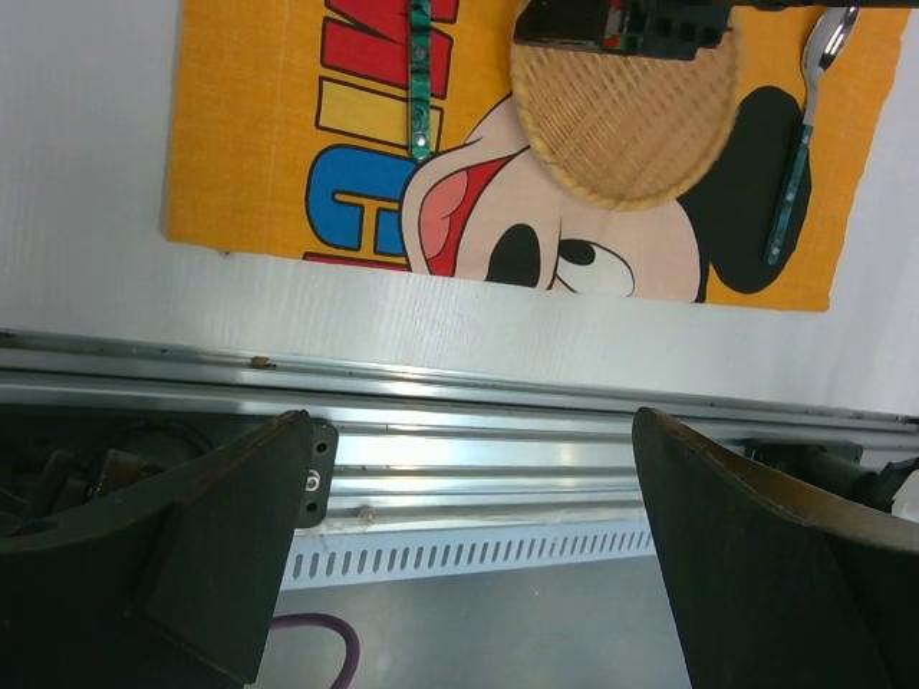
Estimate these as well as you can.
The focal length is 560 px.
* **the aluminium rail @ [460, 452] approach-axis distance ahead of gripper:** 11.8 centimetres.
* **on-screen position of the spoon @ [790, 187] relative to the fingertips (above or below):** Above.
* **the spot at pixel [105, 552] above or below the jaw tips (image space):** Below.
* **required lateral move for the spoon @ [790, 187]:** Right.
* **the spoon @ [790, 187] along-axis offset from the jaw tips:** 32.4 centimetres.
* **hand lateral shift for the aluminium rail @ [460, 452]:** 0.7 centimetres left.
